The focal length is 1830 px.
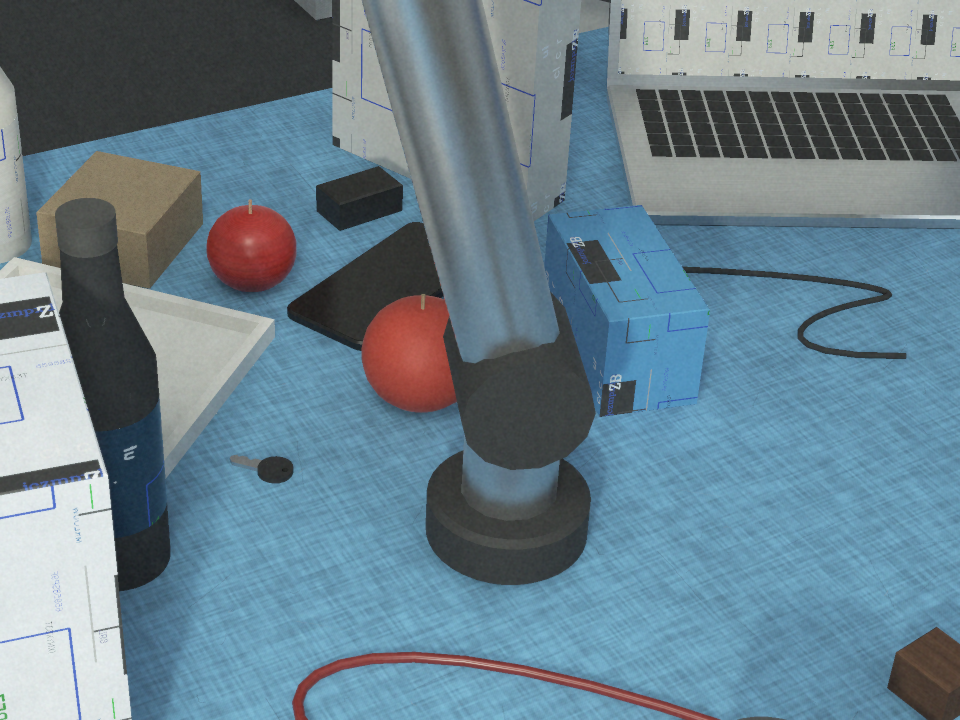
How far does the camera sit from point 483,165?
904mm

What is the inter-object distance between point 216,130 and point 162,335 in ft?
0.949

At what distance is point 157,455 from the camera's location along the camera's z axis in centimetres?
100.1

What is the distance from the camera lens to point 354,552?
106.7 cm

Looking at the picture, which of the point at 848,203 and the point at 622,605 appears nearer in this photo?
the point at 622,605

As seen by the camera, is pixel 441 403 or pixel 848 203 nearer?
pixel 441 403

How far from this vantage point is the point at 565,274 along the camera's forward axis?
3.989ft

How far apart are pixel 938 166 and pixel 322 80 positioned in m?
1.586

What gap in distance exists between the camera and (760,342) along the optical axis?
1259 mm

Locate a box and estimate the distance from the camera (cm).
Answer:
(142,209), 127.6 cm

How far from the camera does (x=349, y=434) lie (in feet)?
3.793

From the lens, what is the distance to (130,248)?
1.262 m

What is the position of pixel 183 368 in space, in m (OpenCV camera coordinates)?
(-0.194, 0.006, 1.200)

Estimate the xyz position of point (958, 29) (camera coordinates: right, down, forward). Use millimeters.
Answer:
(402, -277, 1536)

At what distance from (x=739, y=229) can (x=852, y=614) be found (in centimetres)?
41.4

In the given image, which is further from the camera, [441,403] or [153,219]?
[153,219]

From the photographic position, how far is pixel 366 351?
45.39 inches

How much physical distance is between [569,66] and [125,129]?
1527 millimetres
